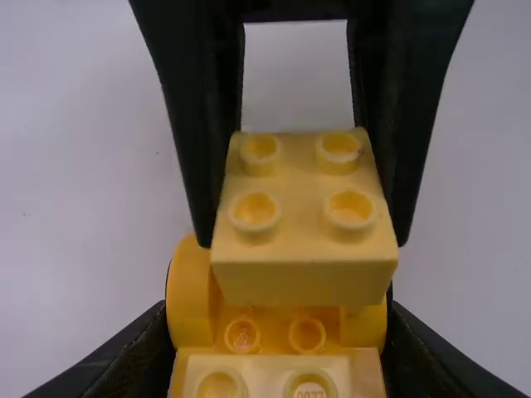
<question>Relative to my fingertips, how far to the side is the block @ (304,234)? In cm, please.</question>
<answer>right 0.5 cm</answer>
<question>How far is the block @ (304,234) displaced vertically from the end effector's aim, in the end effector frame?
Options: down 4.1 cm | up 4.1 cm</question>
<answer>up 4.1 cm</answer>
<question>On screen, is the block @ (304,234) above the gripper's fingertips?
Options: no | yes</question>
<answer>yes</answer>
